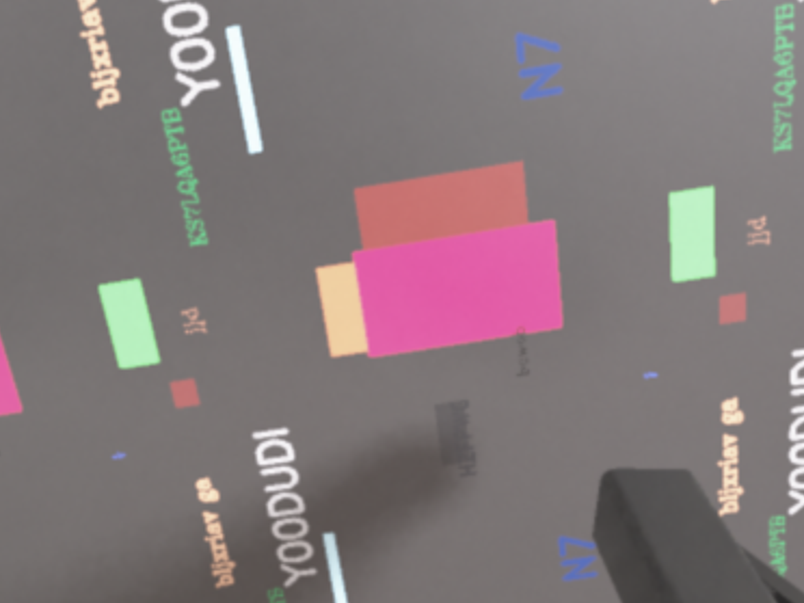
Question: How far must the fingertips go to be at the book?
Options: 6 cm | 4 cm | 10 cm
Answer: 4 cm

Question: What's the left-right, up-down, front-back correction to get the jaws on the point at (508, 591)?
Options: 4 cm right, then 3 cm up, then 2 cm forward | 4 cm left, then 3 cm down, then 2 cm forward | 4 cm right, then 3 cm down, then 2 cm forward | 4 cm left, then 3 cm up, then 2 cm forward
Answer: 4 cm right, then 3 cm down, then 2 cm forward

